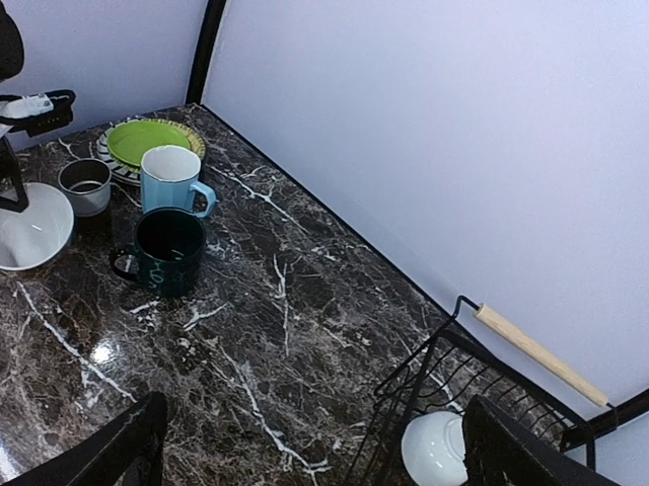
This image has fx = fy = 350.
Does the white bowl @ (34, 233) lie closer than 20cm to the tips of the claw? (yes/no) no
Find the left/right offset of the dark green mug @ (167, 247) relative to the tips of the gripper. left by 20.5cm
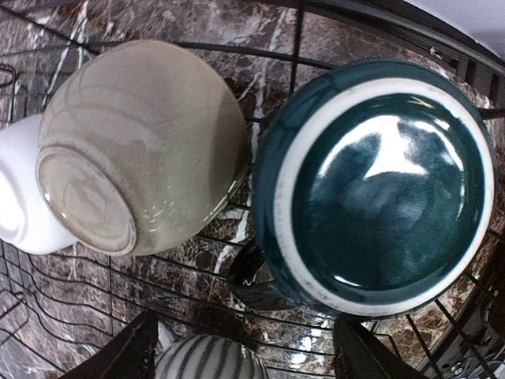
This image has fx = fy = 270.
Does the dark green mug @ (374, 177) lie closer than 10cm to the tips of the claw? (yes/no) yes
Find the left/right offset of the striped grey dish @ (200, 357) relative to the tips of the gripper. left by 3.0cm
